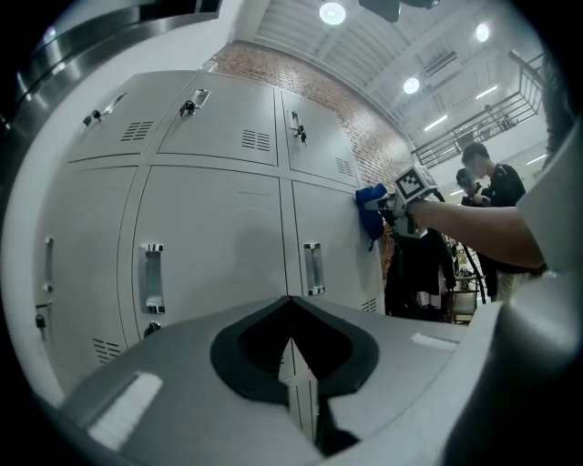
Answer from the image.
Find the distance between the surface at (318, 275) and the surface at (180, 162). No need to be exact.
About 355 millimetres.
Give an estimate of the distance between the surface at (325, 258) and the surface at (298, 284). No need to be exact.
About 85 millimetres.
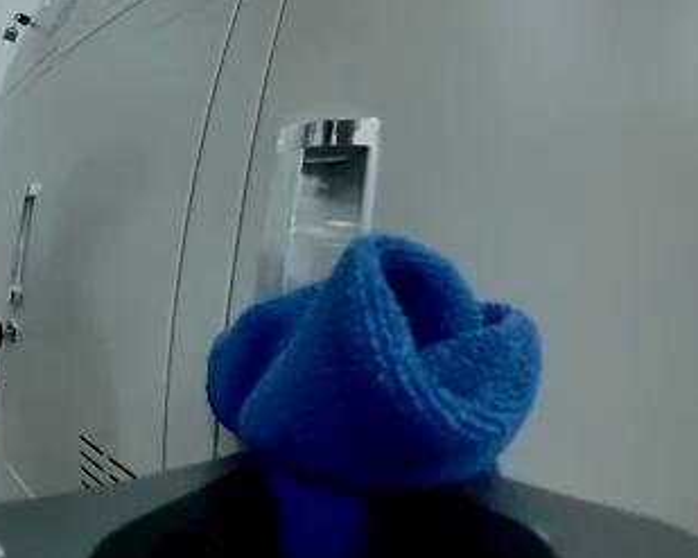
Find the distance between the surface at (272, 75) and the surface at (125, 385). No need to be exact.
About 166 millimetres.
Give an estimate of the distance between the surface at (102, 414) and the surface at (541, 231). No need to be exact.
About 224 millimetres.
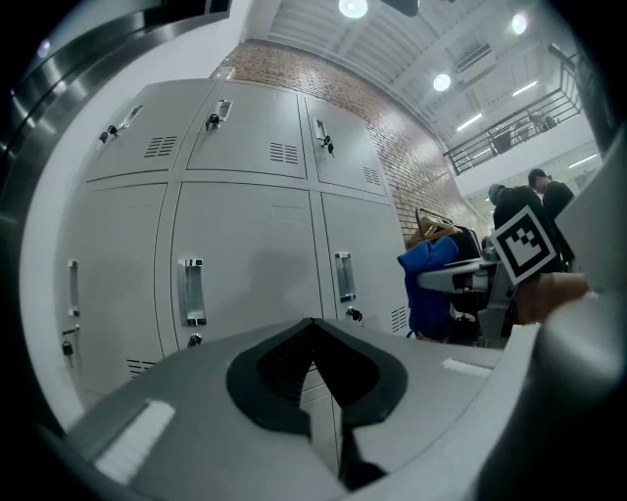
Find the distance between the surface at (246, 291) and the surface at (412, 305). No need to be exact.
About 276 millimetres.
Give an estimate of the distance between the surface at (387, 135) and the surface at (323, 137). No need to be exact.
About 2460 millimetres.
